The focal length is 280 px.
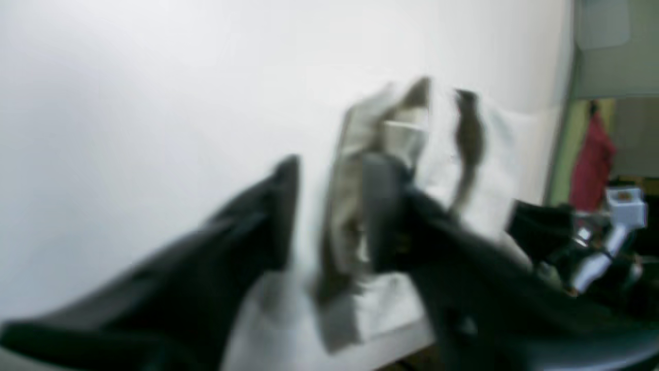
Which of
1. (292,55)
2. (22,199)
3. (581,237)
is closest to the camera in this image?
(22,199)

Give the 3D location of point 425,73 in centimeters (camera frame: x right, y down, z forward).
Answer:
(8.1, -10.4, 25.2)

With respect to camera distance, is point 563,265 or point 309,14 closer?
point 309,14

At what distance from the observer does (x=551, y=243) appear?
0.357 m

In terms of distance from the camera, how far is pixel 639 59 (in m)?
0.501

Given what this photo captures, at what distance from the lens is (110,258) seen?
0.121 m

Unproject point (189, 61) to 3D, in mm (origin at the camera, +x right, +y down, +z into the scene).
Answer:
(-69, -61, 133)

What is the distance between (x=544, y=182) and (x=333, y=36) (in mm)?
533

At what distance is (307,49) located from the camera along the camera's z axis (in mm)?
173

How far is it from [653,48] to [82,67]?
0.795m

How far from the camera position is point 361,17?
198mm

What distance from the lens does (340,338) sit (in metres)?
0.218

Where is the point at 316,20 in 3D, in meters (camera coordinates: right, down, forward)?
(-0.011, -0.105, 0.175)

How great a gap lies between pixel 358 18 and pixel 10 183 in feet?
0.668

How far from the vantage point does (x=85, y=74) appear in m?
0.109

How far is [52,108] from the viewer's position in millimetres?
104

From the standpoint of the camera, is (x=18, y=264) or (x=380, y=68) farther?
(x=380, y=68)

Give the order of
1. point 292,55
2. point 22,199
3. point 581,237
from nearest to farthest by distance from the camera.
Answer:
point 22,199 → point 292,55 → point 581,237

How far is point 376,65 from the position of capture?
0.698 feet

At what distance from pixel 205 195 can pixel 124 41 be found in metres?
0.074

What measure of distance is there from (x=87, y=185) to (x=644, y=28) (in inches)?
31.86

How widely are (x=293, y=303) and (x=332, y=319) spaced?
42mm

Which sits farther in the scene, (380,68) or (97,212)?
(380,68)
